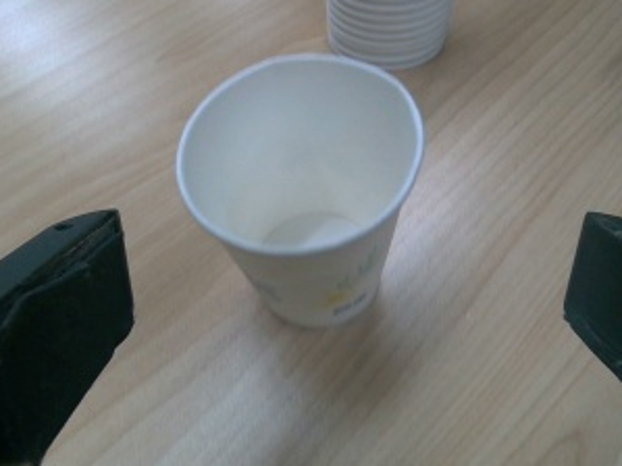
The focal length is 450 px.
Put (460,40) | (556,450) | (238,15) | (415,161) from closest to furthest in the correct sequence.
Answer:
(415,161)
(556,450)
(460,40)
(238,15)

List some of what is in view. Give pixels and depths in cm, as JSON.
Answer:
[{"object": "cup", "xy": [306, 188], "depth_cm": 19.5}]

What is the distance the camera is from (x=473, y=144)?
22.6cm

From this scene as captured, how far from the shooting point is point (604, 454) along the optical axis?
0.490 feet

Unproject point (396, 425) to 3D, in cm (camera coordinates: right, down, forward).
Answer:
(3.0, 6.9, 16.0)

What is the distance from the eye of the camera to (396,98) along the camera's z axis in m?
0.143

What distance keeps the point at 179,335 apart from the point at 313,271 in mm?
83

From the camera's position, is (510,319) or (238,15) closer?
(510,319)

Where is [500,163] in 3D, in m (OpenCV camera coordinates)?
(0.093, -0.034, 0.219)

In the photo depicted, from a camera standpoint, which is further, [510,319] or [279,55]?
[279,55]

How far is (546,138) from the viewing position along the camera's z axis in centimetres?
22.5

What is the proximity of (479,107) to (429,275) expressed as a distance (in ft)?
0.351

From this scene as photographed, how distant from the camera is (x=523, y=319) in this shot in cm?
17.6

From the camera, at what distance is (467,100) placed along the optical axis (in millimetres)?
243

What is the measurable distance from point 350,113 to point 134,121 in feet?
0.491

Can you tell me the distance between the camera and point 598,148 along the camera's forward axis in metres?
0.218

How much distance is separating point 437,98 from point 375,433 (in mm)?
175

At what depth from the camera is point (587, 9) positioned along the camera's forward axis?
279 millimetres
